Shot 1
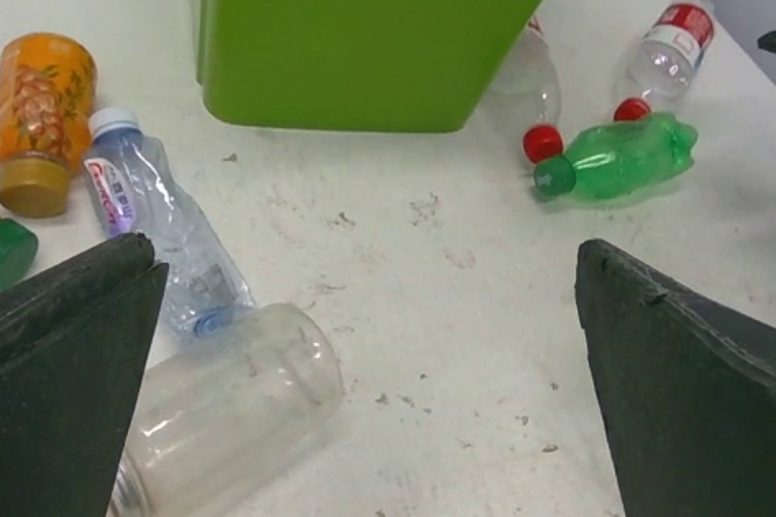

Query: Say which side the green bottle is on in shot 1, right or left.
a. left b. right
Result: b.
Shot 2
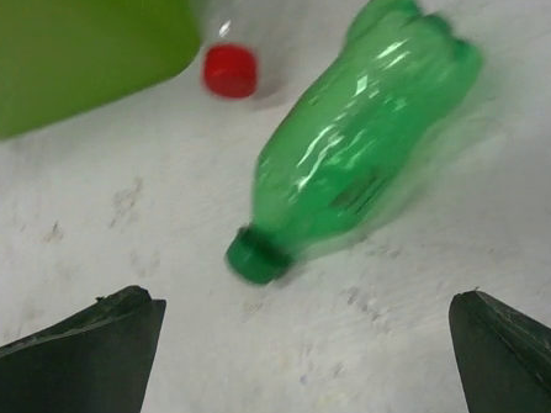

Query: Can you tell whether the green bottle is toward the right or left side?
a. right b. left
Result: a.
